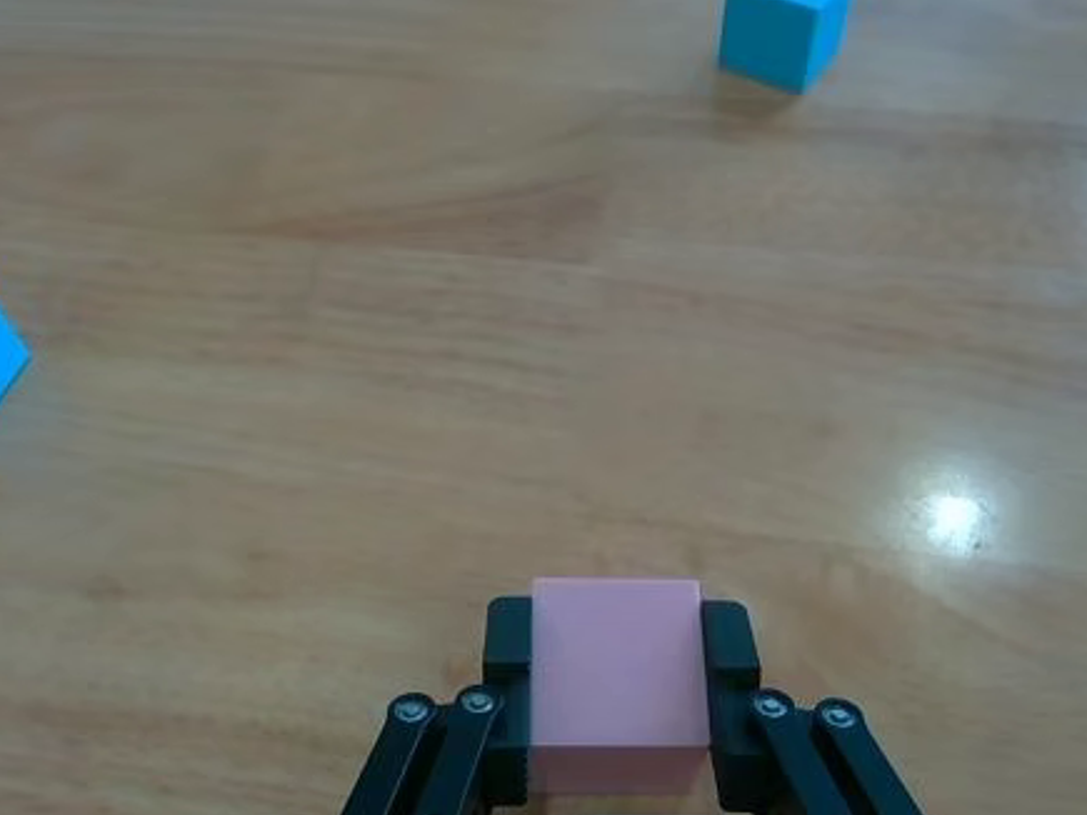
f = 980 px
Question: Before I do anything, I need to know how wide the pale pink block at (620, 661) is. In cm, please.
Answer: About 2.8 cm.

